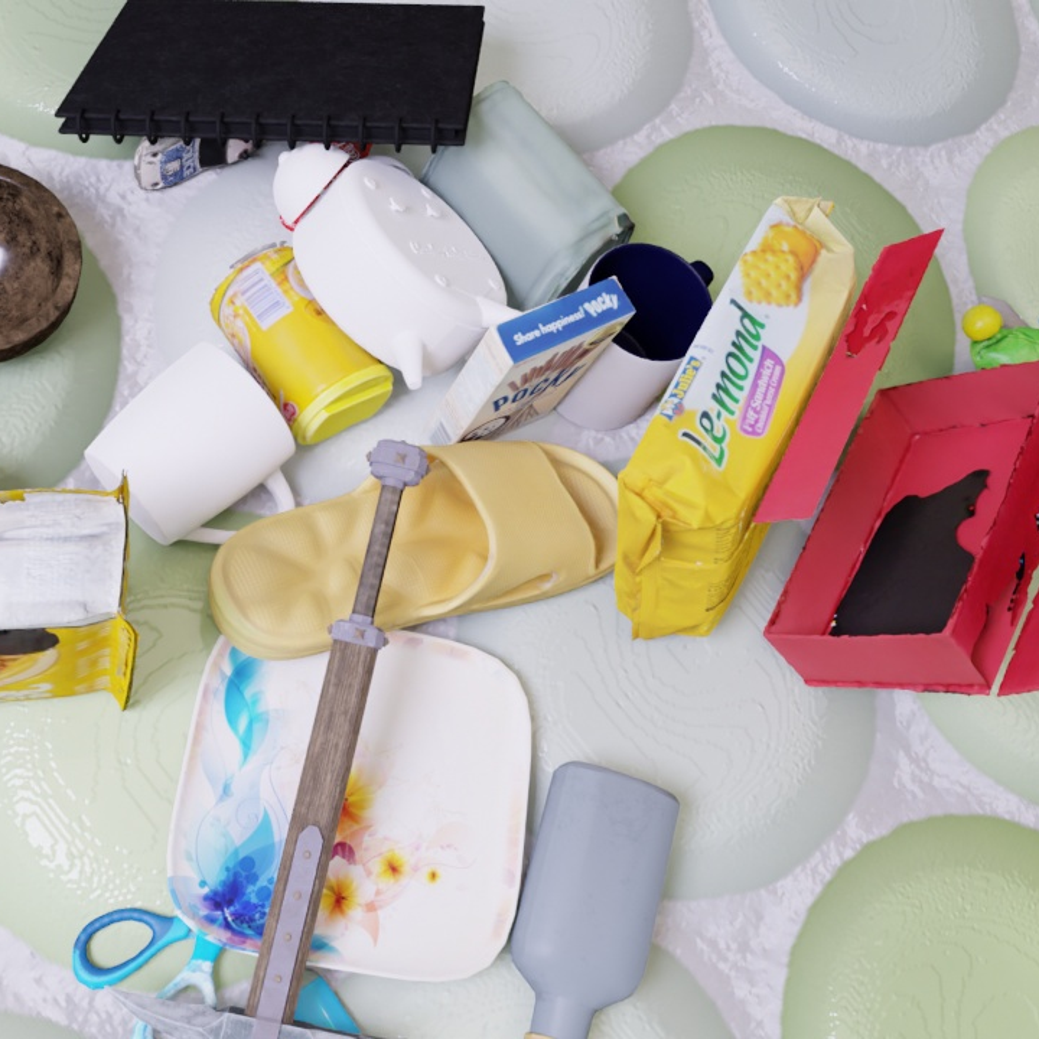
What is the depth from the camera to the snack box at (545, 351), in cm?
75.2
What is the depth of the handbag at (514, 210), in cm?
82.0
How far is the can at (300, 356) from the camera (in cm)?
77.2
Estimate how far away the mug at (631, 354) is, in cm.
81.3
